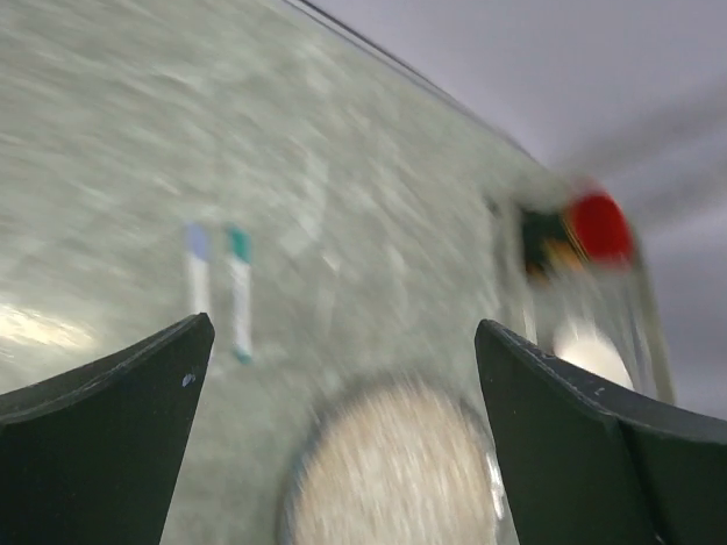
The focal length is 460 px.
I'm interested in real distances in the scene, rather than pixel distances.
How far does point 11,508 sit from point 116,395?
28 mm

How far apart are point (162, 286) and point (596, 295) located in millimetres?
660

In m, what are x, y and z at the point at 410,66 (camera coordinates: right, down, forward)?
(0.065, -0.289, 0.637)

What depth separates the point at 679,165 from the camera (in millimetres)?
728

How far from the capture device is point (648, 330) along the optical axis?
715 millimetres

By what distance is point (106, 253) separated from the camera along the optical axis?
37.9 centimetres

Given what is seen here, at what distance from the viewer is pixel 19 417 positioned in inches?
2.65

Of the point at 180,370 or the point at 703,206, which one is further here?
the point at 703,206

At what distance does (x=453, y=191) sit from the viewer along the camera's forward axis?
0.626m

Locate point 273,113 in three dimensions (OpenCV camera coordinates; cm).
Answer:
(-9.9, -17.6, 50.3)

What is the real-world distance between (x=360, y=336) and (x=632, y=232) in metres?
0.568

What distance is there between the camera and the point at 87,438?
0.083 metres

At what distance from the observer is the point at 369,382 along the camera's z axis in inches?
19.04

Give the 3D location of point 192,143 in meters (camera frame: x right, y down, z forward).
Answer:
(-0.168, -0.126, 0.444)

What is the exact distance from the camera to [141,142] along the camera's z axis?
16.43 inches

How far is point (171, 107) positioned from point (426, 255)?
32.8cm

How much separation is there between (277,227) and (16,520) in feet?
1.352

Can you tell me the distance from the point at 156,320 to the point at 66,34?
27.2 centimetres

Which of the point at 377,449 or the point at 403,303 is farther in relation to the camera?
the point at 403,303

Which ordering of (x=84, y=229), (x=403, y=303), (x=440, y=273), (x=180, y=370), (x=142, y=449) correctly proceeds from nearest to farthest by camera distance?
(x=142, y=449)
(x=180, y=370)
(x=84, y=229)
(x=403, y=303)
(x=440, y=273)

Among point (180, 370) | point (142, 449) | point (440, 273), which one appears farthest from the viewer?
point (440, 273)

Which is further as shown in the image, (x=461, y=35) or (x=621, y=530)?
(x=461, y=35)

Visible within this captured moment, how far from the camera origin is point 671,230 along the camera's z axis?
0.852 m
